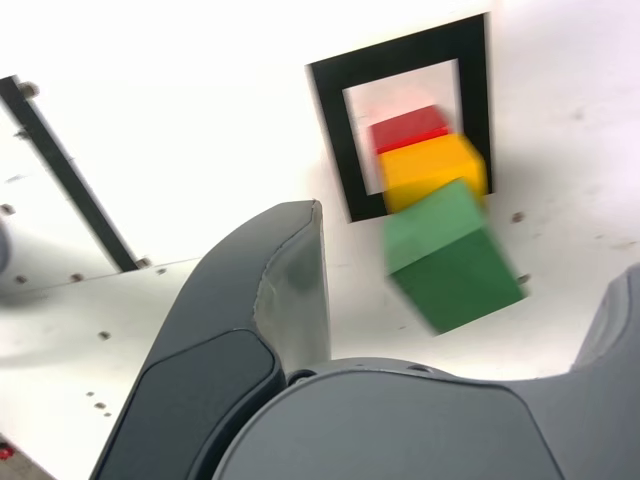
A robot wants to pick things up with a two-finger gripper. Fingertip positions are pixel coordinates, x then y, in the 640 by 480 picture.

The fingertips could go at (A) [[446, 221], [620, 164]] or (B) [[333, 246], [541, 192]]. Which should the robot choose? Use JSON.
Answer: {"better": "B", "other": "finger_hits_object"}

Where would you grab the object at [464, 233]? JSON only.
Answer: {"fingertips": [[366, 261], [516, 209]]}

